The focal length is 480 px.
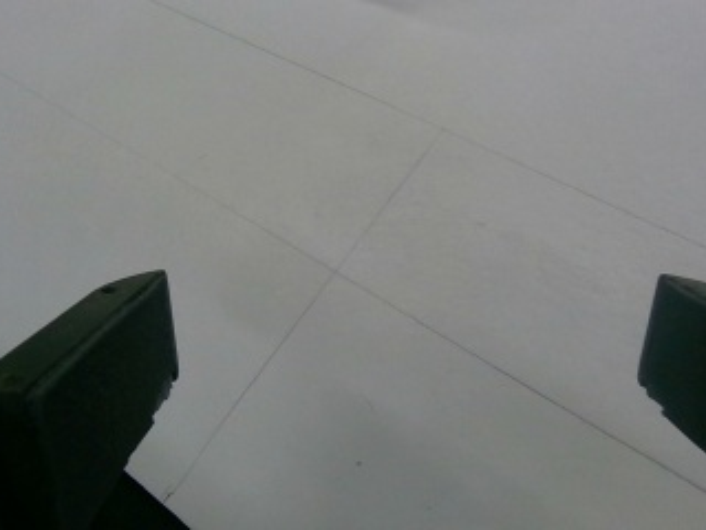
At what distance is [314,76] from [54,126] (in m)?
0.143

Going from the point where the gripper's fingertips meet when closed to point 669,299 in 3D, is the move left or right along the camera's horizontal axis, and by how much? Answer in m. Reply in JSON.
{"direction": "right", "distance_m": 0.046}

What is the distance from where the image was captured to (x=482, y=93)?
0.806 feet

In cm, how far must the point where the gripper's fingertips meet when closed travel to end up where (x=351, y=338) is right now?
8.7

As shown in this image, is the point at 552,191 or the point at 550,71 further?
the point at 550,71

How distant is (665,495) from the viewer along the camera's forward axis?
162 mm

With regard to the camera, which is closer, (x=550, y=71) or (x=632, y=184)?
(x=632, y=184)

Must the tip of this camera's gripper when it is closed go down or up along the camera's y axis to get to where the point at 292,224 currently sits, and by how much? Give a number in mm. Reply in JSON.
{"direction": "up", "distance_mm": 25}

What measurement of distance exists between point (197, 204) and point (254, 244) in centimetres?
3.7

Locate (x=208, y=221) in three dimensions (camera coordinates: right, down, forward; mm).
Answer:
(-67, -20, 225)

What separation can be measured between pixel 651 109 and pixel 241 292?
21.7 cm

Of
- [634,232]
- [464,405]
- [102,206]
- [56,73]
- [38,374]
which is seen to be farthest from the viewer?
[56,73]

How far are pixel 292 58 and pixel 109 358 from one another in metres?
0.234

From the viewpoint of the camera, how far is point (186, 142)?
0.812 ft

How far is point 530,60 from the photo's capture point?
0.830 ft

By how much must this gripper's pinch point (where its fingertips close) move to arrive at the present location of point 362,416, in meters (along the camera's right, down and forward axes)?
(-0.007, 0.051, 0.070)

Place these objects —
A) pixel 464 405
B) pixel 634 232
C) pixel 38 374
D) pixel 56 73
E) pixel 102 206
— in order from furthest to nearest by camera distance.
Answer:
1. pixel 56 73
2. pixel 102 206
3. pixel 634 232
4. pixel 464 405
5. pixel 38 374

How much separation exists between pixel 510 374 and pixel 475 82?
6.00 inches

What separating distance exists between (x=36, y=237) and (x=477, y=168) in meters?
0.212

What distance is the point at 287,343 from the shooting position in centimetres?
19.7

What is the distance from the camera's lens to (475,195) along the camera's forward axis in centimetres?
22.0

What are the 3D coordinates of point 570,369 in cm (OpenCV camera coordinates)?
(8.4, 4.0, 18.3)

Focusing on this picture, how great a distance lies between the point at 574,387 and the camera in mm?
180

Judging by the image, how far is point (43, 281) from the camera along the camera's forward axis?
0.717ft

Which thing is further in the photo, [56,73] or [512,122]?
[56,73]

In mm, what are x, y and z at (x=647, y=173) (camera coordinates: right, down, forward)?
(136, -42, 218)

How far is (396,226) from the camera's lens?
0.216 m
